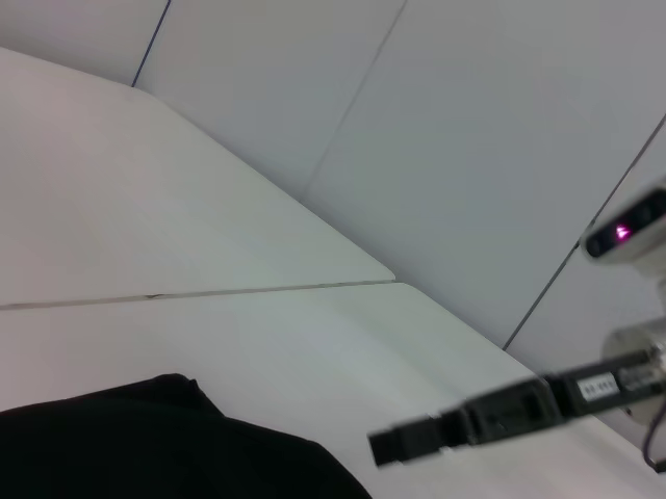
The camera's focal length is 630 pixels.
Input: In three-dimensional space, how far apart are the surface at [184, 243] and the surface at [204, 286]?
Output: 8 centimeters
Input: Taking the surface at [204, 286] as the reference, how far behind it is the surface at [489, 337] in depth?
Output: 33 centimeters
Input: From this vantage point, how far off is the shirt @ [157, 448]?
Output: 32 centimeters
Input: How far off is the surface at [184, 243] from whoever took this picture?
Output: 61 centimeters
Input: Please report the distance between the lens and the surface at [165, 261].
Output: 55 centimeters
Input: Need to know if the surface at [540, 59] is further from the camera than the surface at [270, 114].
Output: no
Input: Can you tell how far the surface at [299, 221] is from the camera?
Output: 89 centimeters
